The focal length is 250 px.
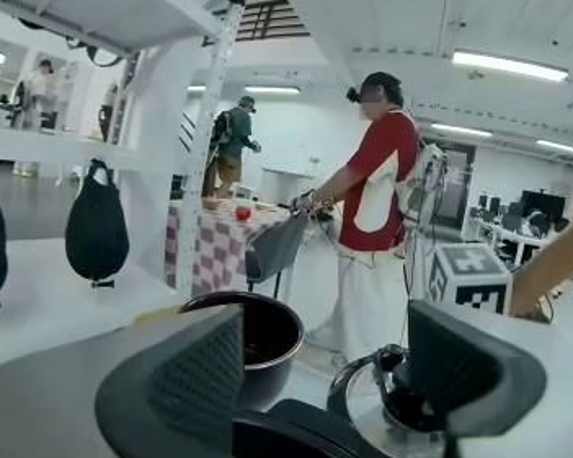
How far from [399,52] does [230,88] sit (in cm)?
345.8

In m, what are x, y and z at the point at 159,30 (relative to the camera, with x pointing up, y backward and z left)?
(0.617, -0.613, 0.445)

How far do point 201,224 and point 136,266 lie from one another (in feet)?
1.205

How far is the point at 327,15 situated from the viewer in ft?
6.699

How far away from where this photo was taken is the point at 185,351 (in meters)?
0.069

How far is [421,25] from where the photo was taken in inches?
71.17

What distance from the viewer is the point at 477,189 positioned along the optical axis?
4.131 m

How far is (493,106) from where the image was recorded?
299.6 centimetres

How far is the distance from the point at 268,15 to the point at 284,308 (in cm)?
475.2

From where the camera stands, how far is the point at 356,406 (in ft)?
0.941

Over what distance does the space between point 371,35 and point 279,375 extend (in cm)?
338.1

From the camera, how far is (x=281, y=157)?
14.799 feet

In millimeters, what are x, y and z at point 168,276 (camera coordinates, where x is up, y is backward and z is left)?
(-264, -1309, 629)

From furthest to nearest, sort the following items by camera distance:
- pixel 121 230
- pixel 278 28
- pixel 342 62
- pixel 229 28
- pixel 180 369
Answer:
pixel 278 28
pixel 342 62
pixel 229 28
pixel 121 230
pixel 180 369

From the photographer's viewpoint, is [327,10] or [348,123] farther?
[348,123]

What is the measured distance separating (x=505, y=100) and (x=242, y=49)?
455.5 centimetres

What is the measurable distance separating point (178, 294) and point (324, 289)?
6.086 feet

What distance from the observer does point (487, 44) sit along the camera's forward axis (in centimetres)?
166.5

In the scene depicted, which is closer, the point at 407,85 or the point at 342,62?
the point at 342,62

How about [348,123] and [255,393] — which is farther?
[348,123]

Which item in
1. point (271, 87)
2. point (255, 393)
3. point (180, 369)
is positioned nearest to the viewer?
point (180, 369)

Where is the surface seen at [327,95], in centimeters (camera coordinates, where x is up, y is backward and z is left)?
(247.3, -407.0, -71.0)

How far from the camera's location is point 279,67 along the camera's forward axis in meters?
3.459
